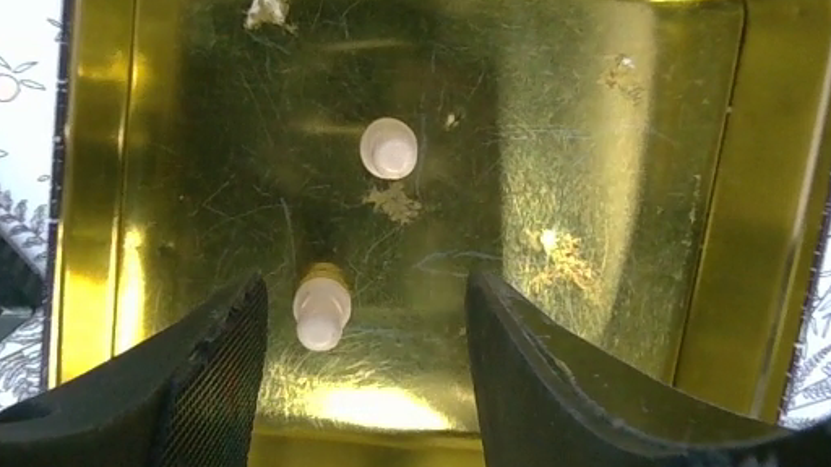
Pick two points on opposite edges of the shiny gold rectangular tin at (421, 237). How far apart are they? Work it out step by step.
True size ≈ 17.0 cm
Endpoints: (61, 188), (807, 290)
Size in the image = √((807 − 61)² + (290 − 188)²) = 753 px
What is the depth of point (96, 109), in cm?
16.1
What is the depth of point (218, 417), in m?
0.099
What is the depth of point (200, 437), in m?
0.089
